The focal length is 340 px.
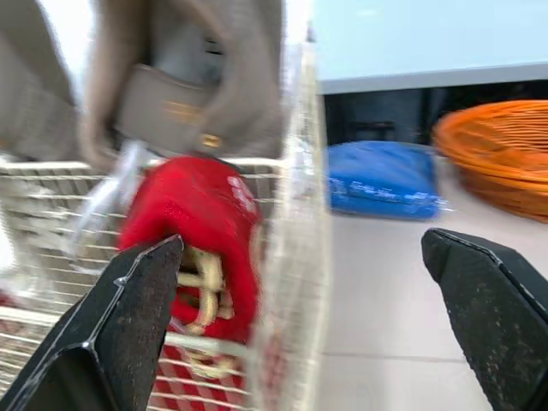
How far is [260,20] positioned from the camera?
0.13 meters

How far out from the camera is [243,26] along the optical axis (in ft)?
0.41

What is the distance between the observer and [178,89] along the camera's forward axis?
0.551 feet

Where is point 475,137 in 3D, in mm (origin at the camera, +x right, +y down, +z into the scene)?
(274, -95, 446)

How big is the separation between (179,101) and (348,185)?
289 millimetres

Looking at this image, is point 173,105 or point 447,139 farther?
point 447,139

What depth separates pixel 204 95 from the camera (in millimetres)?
173

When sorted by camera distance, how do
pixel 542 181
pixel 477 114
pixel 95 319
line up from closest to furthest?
1. pixel 95 319
2. pixel 542 181
3. pixel 477 114

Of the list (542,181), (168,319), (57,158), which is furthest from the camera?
(542,181)

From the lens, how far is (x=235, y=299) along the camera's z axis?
0.12 meters

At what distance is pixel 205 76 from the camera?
17.4cm

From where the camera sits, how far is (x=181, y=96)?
169 millimetres

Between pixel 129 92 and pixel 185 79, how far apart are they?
0.03 meters

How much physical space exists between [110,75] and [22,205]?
0.11 meters

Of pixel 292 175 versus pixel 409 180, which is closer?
pixel 292 175

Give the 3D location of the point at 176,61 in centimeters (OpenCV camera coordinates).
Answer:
(-4.8, -7.3, 16.5)

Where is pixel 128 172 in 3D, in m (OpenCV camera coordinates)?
(-0.069, -0.016, 0.158)

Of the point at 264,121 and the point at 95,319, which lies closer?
the point at 95,319

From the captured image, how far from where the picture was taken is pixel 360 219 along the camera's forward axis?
422 millimetres

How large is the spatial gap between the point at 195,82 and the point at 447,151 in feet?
1.11

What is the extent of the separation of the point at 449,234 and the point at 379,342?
213mm

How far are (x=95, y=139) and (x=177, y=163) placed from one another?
0.178ft

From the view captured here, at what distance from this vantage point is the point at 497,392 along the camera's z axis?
69 millimetres
